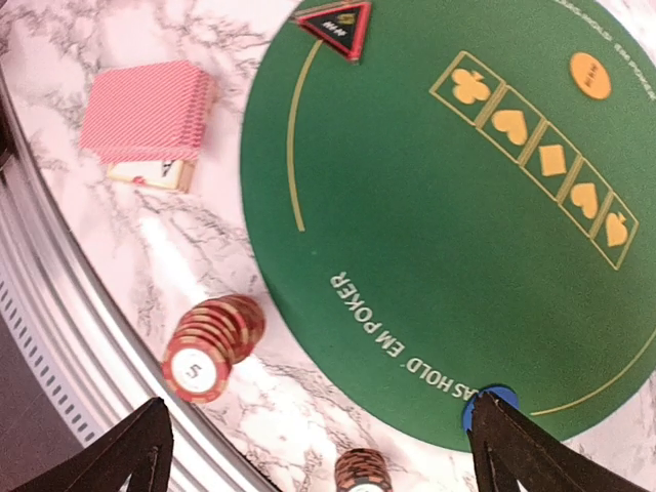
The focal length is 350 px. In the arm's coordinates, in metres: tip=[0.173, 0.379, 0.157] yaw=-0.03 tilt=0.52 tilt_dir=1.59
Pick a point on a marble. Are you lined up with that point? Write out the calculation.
Marble: pixel (165, 251)
Spot straight below the gripper: (327, 332)
Offset right in the picture ≈ -0.120 m
Offset up in the picture ≈ 0.056 m
Picture right, in the arm's axes = (cos(yaw), sin(yaw)) = (cos(-0.03), sin(-0.03)) = (1.000, -0.030)
Picture up, in the arm's axes = (-sin(yaw), cos(yaw)) = (0.030, 1.000)
Move = offset right × picture right + offset up × picture up = -0.120 × (1.000, -0.030) + 0.056 × (0.030, 1.000) = (-0.118, 0.060) m
Target = tip + move = (0.173, 0.379) + (-0.118, 0.060) = (0.055, 0.439) m
Length of the move = √((-0.118)² + 0.060²) = 0.132 m
Lined up (within 0.02 m)? 0.132 ≥ 0.02, so no
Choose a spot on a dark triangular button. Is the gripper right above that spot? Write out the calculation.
Dark triangular button: pixel (338, 25)
Spot straight below the gripper: (327, 332)
Offset right in the picture ≈ 0.013 m
Offset up in the picture ≈ 0.234 m
Picture right, in the arm's axes = (cos(yaw), sin(yaw)) = (cos(-0.03), sin(-0.03)) = (1.000, -0.030)
Picture up, in the arm's axes = (-sin(yaw), cos(yaw)) = (0.030, 1.000)
Move = offset right × picture right + offset up × picture up = 0.013 × (1.000, -0.030) + 0.234 × (0.030, 1.000) = (0.020, 0.234) m
Target = tip + move = (0.173, 0.379) + (0.020, 0.234) = (0.193, 0.613) m
Length of the move = √(0.020² + 0.234²) = 0.235 m
Lined up (within 0.02 m)? 0.235 ≥ 0.02, so no
